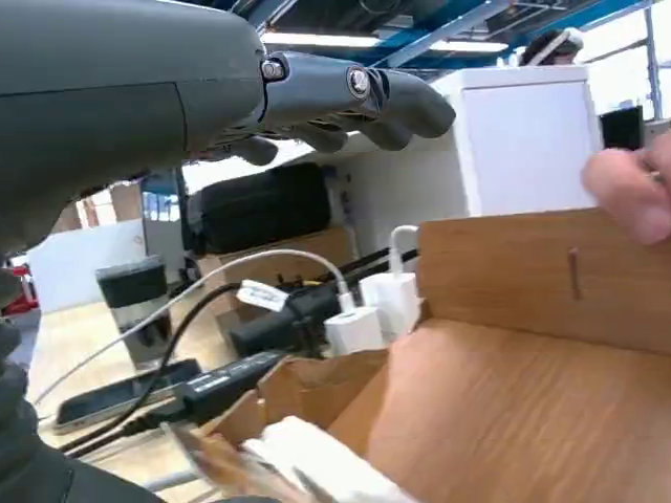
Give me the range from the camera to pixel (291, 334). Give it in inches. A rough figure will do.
Around 19 inches

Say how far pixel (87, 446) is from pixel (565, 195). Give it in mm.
Around 480 millimetres

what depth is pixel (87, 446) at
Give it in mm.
Around 360 millimetres

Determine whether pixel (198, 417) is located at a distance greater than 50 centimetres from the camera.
No

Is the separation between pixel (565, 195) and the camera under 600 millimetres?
Yes

